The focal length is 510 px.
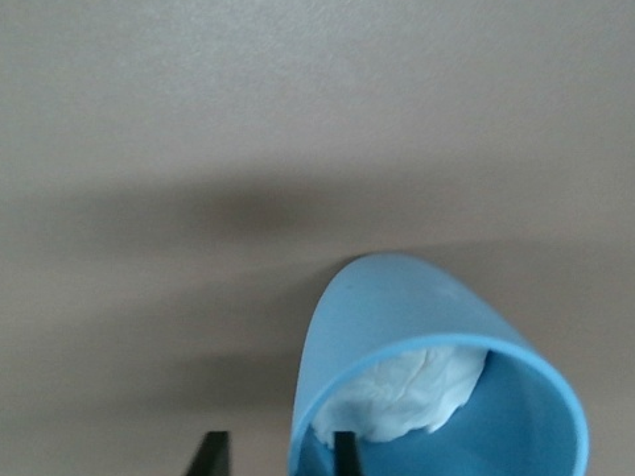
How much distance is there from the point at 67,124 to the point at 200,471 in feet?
0.47

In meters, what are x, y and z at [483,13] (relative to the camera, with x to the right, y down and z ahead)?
(0.064, -0.086, 0.201)

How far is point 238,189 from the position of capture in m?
0.21

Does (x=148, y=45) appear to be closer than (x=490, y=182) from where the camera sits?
Yes

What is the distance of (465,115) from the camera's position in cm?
21.0

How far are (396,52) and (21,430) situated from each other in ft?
0.77

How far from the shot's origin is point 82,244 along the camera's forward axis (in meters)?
0.21

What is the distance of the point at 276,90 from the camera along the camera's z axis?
0.664 feet

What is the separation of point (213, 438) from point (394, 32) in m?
0.16

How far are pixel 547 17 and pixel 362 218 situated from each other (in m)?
0.10

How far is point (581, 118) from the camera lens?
214 mm

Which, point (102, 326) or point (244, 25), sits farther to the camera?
point (102, 326)

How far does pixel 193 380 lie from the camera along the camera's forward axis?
23.0 cm

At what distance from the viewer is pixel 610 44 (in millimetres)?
208

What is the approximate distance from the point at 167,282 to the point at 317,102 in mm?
98

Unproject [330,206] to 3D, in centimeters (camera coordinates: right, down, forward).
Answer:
(0.5, -1.3, 21.5)

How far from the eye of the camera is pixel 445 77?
0.676 feet

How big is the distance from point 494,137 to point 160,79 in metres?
0.14

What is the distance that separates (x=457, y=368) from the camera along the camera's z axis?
18.5 centimetres

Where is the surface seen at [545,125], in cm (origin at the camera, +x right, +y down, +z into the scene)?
(9.4, -4.6, 21.4)
